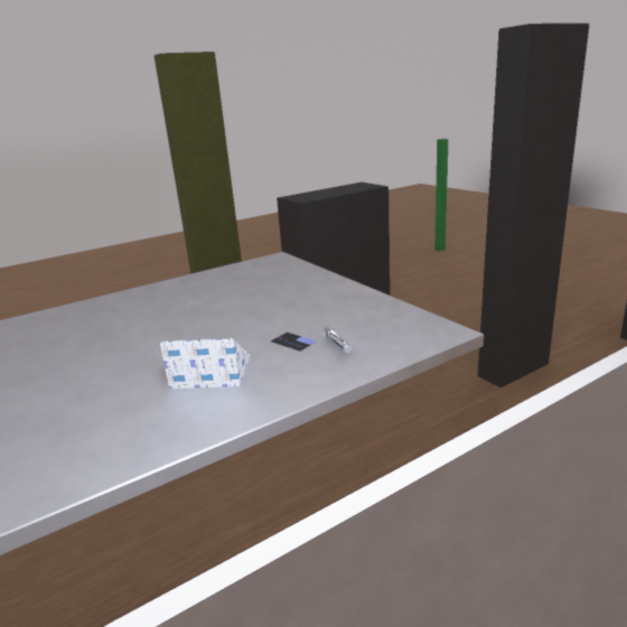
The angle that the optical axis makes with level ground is 23 degrees.
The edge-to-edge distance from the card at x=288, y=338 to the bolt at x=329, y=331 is 0.021 metres.
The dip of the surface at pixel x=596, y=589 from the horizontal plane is 90 degrees.
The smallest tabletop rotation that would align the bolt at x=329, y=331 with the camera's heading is 21 degrees.
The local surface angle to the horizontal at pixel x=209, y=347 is 90 degrees.
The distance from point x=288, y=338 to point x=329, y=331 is 0.092 metres.
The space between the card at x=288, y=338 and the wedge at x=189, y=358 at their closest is 0.067 metres.
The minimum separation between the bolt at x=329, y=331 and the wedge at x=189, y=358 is 0.160 metres.
